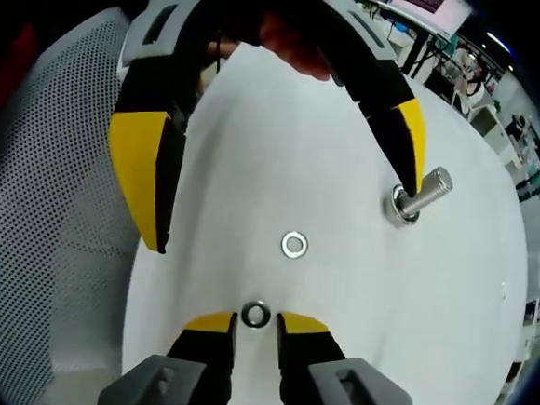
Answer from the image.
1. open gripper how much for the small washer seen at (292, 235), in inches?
About 0.7 inches.
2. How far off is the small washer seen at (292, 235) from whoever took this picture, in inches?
Roughly 5.4 inches.
